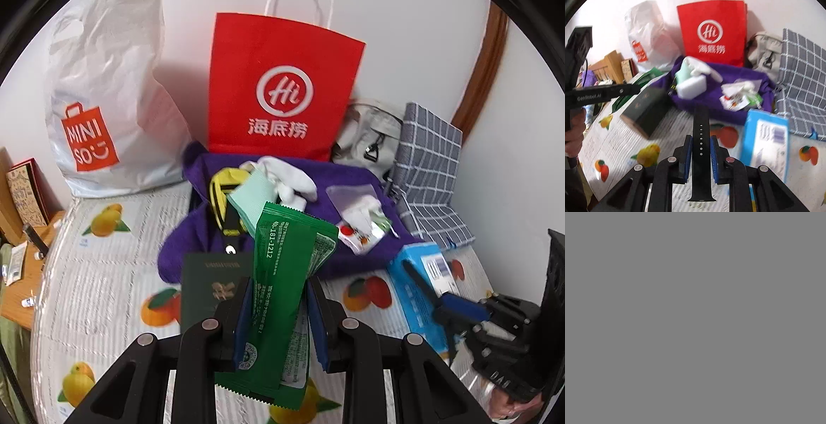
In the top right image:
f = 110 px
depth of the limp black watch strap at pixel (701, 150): 11.4 centimeters
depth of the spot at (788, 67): 20.9 centimeters
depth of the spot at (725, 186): 15.4 centimeters
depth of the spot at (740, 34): 27.1 centimeters
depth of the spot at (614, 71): 72.5 centimeters
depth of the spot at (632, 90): 15.9 centimeters
